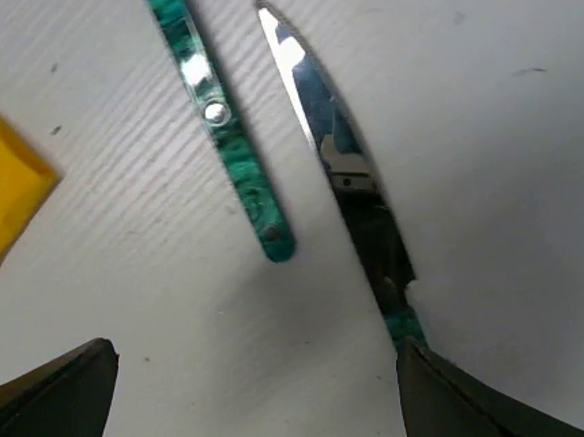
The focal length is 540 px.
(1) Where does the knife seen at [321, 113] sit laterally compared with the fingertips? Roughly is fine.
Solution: Right by 2cm
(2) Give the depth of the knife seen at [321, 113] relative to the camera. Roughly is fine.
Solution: Approx. 19cm
